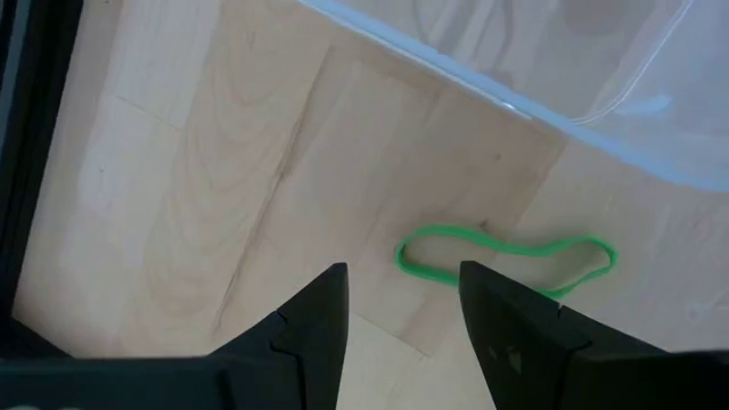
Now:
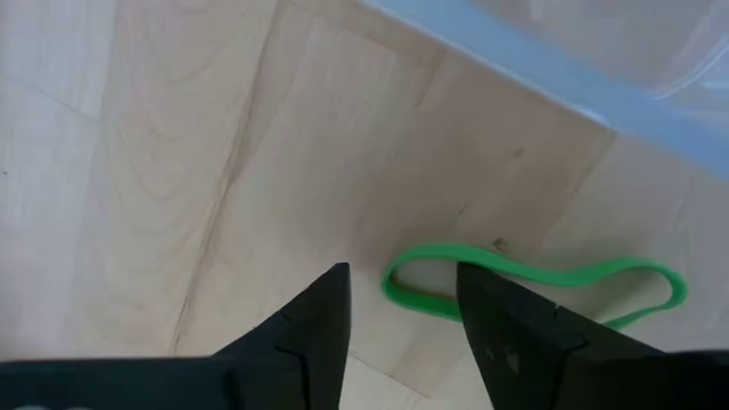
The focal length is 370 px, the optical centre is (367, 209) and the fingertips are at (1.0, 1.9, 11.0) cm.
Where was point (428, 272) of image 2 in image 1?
[432, 245]
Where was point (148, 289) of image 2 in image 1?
[203, 267]
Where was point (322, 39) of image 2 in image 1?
[359, 74]
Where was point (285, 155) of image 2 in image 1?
[324, 161]
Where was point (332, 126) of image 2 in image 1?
[360, 139]
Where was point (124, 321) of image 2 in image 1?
[180, 294]
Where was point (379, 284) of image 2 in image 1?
[392, 257]
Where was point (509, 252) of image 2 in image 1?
[492, 232]
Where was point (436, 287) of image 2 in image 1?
[437, 259]
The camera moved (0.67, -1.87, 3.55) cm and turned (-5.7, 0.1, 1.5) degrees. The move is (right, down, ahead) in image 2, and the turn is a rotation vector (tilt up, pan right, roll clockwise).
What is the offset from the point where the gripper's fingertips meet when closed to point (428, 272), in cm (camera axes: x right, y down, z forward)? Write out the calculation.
In image 1: (432, 245)
Lens distortion: small
With the camera's turn undone = (432, 245) rotated by (5.7, -0.1, -1.5) degrees = (431, 206)
Disparity in y = 206 - 272 = -66 px
Pixels from centre = 206 - 209 = -3 px
Depth = (focal length · move down - pixels from centre · move ahead) / disparity = (370 · (-1.87) - (-3) · 3.55) / (-66) = (-691.9 - (-10.65)) / (-66) = -681.25 / (-66) = 10.3 cm
Right of the camera = (x - centre x) · depth / focal length = (428 - 367) · 10.3 / 370 = 1.7 cm
Down from the camera = (y - centre y) · depth / focal length = (272 - 209) · 10.3 / 370 = 1.8 cm
From the fingertips = (right, down, depth) - fingertips = (1.7, 1.8, 10.3) - (1.0, 1.9, 11.0) = (0.7, -0.1, -0.7) cm
Between the fingers? yes
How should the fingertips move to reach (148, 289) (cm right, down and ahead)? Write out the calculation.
In image 1: (203, 267)
Lens distortion: small
With the camera's turn undone = (203, 267) rotated by (5.7, -0.1, -1.5) degrees = (205, 234)
Disparity in x = 205 - 148 = 57 px
Pixels from centre = 205 - 367 = -162 px
Depth = (focal length · move right - pixels from centre · move ahead) / disparity = (370 · 0.67 - (-162) · 3.55) / 57 = (247.9 - (-575.1)) / 57 = 823 / 57 = 14.4 cm
Right of the camera = (x - centre x) · depth / focal length = (148 - 367) · 14.4 / 370 = -8.5 cm
Down from the camera = (y - centre y) · depth / focal length = (289 - 209) · 14.4 / 370 = 3.1 cm
From the fingertips = (right, down, depth) - fingertips = (-8.5, 3.1, 14.4) - (1.0, 1.9, 11.0) = (-9.5, 1.2, 3.4) cm
Between the fingers? no
